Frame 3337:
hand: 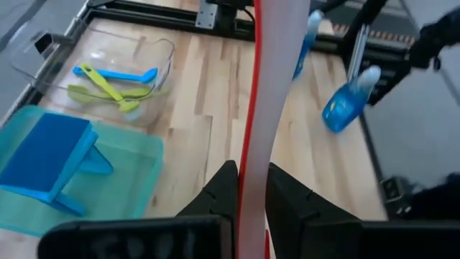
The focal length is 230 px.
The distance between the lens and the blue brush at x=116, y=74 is 526 millimeters.
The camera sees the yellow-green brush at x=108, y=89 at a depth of 501 millimeters.
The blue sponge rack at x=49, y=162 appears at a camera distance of 287 millimeters.
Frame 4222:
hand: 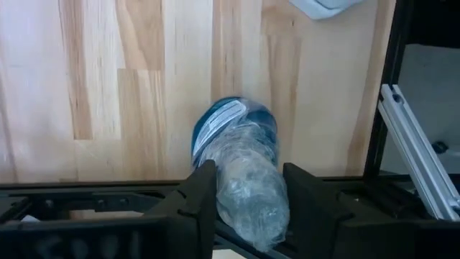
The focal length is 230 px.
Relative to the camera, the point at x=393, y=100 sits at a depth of 244 millimeters.
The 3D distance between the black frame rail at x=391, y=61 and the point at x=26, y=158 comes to 383 millimeters.
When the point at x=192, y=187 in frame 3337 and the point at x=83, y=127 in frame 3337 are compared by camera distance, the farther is the point at x=192, y=187 in frame 3337.
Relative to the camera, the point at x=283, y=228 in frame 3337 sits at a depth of 74 millimeters.
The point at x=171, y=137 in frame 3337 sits 478 millimeters from the camera.
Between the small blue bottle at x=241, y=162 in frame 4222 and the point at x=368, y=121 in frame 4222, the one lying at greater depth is the point at x=368, y=121 in frame 4222.
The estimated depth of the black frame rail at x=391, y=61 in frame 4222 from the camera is 247 millimeters.
